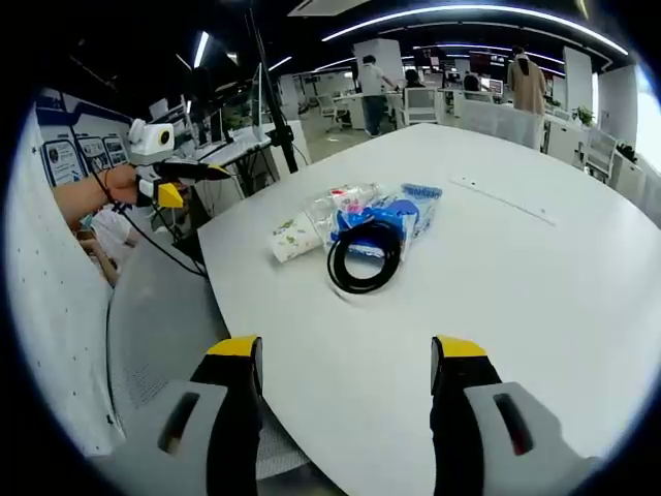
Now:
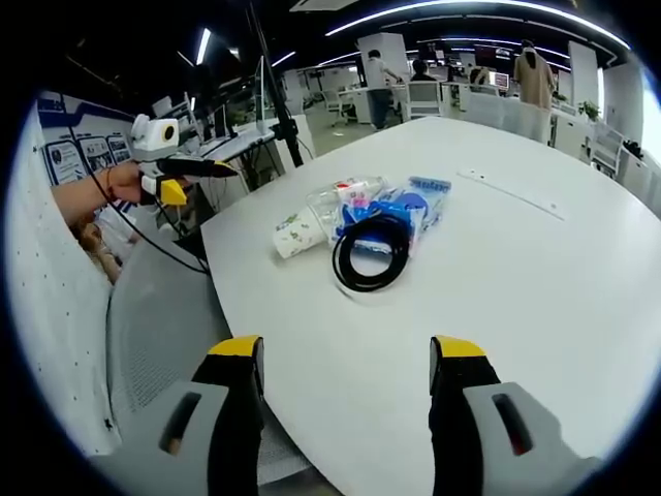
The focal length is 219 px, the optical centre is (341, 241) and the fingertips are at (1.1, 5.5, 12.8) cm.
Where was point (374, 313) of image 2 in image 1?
[369, 315]
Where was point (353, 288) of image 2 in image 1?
[348, 291]
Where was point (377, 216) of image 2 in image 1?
[370, 222]
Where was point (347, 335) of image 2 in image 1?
[343, 335]
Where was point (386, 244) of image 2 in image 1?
[379, 248]
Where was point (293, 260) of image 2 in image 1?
[290, 264]
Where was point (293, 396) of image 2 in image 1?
[292, 395]
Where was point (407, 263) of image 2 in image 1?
[398, 266]
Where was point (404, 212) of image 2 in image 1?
[396, 218]
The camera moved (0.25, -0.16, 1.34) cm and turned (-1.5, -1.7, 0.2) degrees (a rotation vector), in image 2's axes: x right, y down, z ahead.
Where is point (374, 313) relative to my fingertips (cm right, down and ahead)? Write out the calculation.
Same point in image 1: (369, 315)
Lens distortion: small
Without the rotation = (369, 315) rotated by (1.5, 1.7, -0.2) degrees = (376, 309)
Shift in y = 309 - 313 = -4 px, too small to triangulate
Estimated depth: about 26.0 cm
Right of the camera: about 4.1 cm
Down from the camera: about 9.0 cm
Offset = (right, down, depth) - fingertips = (4.1, 9.0, 26.0) - (1.1, 5.5, 12.8) = (3.0, 3.5, 13.2) cm
Between the fingers? no
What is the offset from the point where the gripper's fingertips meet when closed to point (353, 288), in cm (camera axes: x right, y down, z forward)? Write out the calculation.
Same point in image 1: (348, 291)
Lens distortion: small
Without the rotation = (348, 291) rotated by (1.5, 1.7, -0.2) degrees = (355, 285)
Shift in y = 285 - 288 = -3 px, too small to triangulate
Estimated depth: about 28.6 cm
Right of the camera: about 1.6 cm
Down from the camera: about 6.3 cm
Offset = (right, down, depth) - fingertips = (1.6, 6.3, 28.6) - (1.1, 5.5, 12.8) = (0.5, 0.8, 15.8) cm
Between the fingers? no
